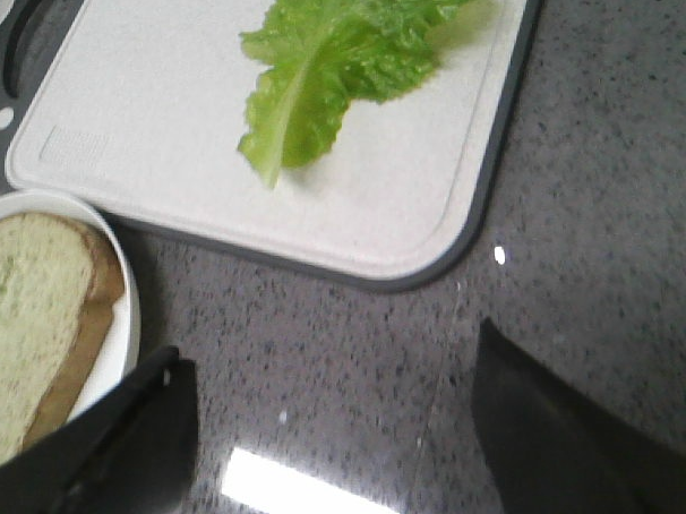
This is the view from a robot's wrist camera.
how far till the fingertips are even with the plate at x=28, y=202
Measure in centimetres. 21.0 centimetres.
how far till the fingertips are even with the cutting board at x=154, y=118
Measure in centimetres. 24.3 centimetres.
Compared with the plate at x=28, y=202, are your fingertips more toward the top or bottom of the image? Bottom.
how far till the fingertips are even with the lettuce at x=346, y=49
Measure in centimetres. 20.3 centimetres.
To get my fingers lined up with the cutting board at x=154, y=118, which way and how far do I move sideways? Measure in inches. 4.1 inches to the left.
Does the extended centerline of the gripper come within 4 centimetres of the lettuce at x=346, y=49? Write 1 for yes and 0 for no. 0
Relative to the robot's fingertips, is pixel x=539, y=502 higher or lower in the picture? Lower.
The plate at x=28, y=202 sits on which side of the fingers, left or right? Left.
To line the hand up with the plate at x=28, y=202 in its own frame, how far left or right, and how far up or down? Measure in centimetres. 17.3 centimetres to the left; 2.8 centimetres down.
